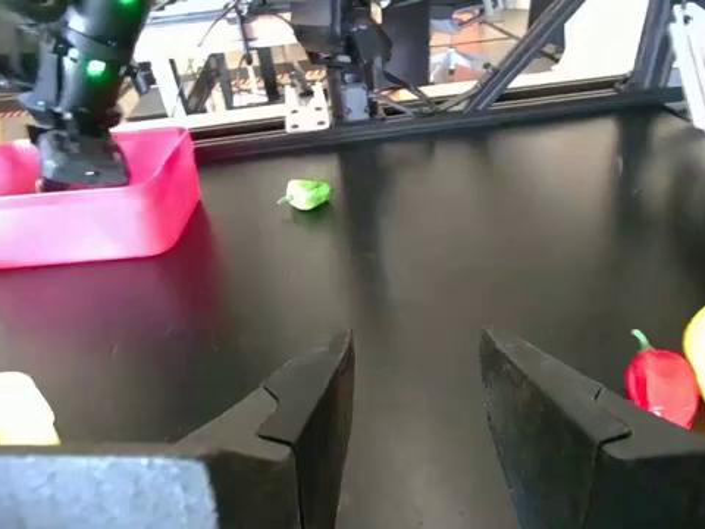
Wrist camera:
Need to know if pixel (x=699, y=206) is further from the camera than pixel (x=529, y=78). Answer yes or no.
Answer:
no
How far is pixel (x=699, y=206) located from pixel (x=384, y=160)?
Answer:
0.290 m
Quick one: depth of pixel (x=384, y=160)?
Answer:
0.503 m
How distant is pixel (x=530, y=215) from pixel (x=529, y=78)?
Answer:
0.316 m
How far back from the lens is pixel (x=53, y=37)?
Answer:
0.343 m
